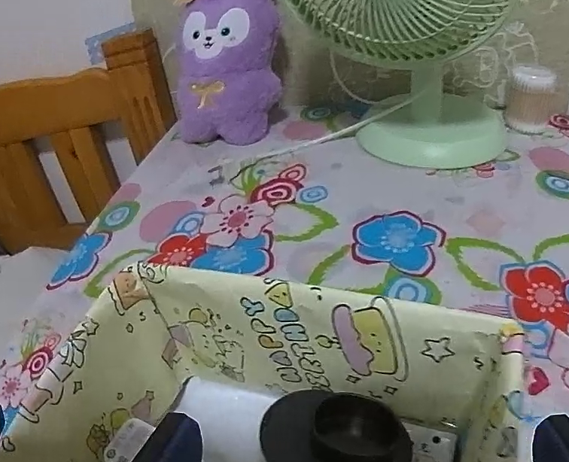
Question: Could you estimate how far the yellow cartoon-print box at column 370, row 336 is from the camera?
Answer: approximately 19.4 centimetres

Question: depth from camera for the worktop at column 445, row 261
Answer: approximately 33.8 centimetres

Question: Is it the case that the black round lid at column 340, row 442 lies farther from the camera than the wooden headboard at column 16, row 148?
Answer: no

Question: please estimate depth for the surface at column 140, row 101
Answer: approximately 62.2 centimetres

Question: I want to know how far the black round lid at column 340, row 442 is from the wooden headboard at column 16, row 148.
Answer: approximately 78.1 centimetres

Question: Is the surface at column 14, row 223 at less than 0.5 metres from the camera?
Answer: no

